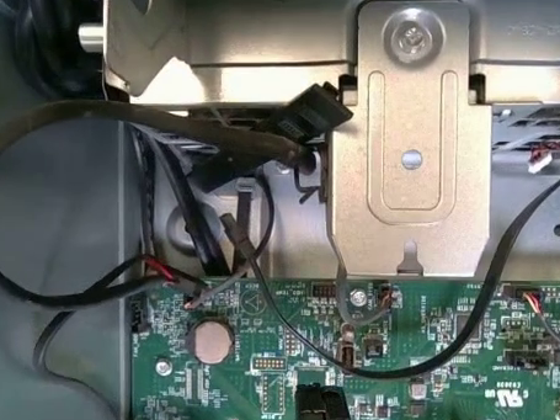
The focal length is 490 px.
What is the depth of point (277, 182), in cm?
24.5
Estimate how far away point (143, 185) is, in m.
0.243
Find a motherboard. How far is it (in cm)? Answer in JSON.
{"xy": [219, 368], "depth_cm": 23.6}
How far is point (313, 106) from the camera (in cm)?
14.1
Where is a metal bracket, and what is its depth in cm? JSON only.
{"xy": [410, 171], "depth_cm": 14.7}
